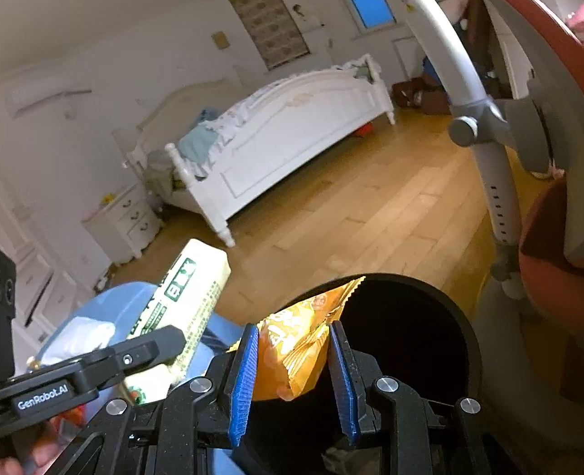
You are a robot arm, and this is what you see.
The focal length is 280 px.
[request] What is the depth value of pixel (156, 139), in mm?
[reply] Close to 2999 mm.
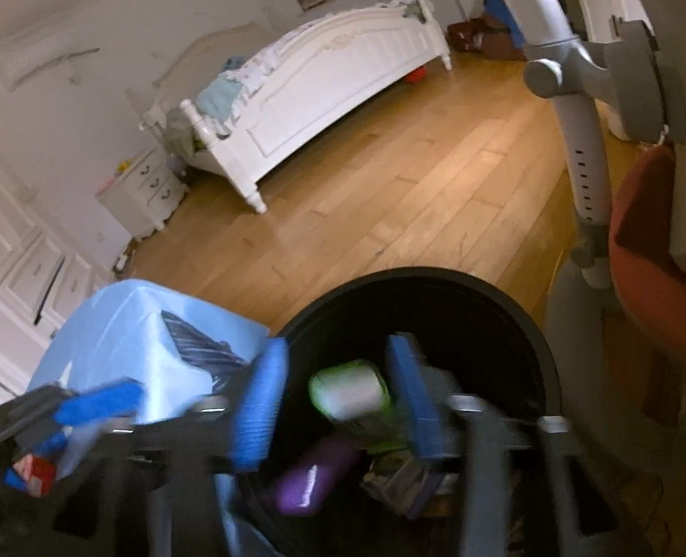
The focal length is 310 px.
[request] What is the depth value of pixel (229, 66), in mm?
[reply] Close to 2544 mm.
